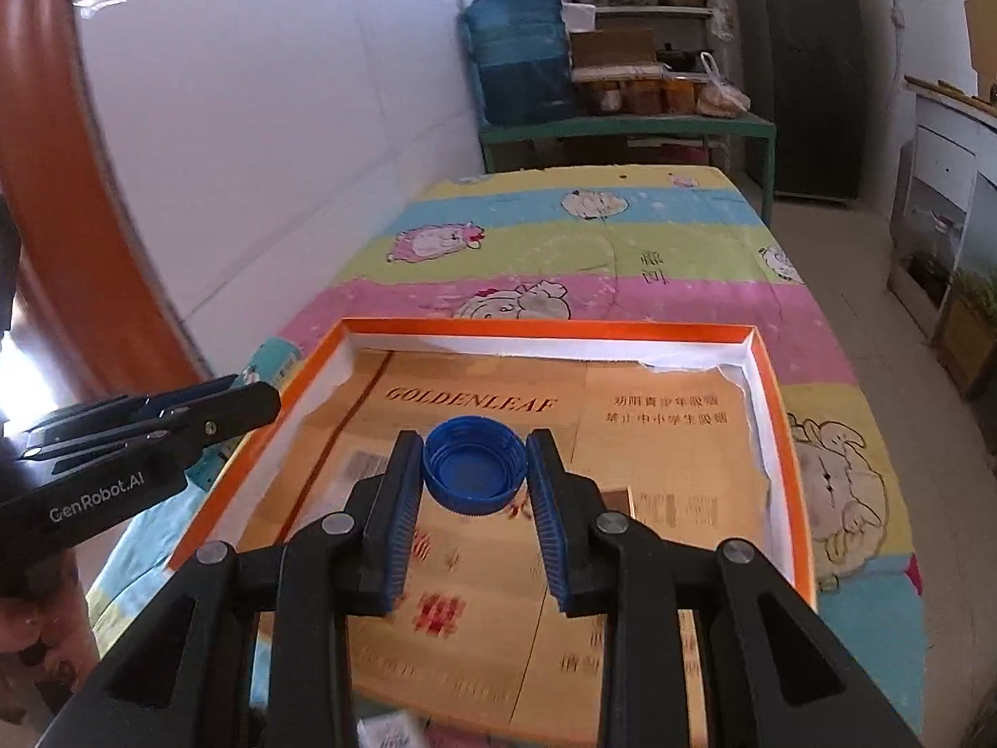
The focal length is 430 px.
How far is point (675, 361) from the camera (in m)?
0.255
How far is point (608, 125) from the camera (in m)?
0.960
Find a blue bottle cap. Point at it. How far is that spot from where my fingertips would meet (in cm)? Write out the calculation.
Where the fingertips would meet: pixel (480, 449), depth ~ 12.9 cm
Blue bottle cap: pixel (475, 463), depth ~ 12.1 cm
Forward = object depth - fingertip depth = 12.1 - 12.9 = -0.8 cm
Right of the fingertips ~ -0.2 cm
Down from the fingertips ~ 0.2 cm
Straight-line distance = sqrt(forward**2 + right**2 + down**2) = sqrt((-0.8)**2 + (-0.2)**2 + 0.2**2) = 0.8 cm
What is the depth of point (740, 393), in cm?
22.3
